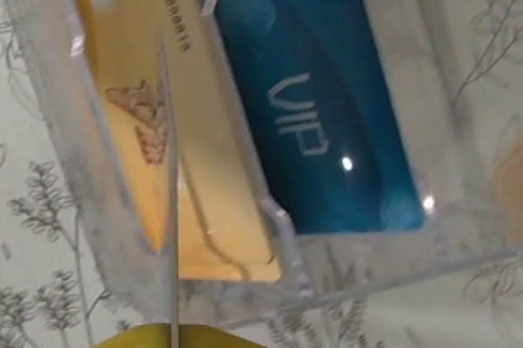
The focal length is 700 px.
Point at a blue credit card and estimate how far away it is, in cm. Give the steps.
Position in the image: (293, 24)
Edge pixels: (237, 88), (376, 48)
Size in the image = sqrt((376 - 237)^2 + (88 - 48)^2) = 145 px
True size: about 3.5 cm
Distance from the camera = focal length * true size / size in the image = 700 * 3.5 / 145 = 16.9 cm
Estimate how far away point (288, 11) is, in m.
0.163
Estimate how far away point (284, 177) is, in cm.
17.1
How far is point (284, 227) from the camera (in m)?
0.165
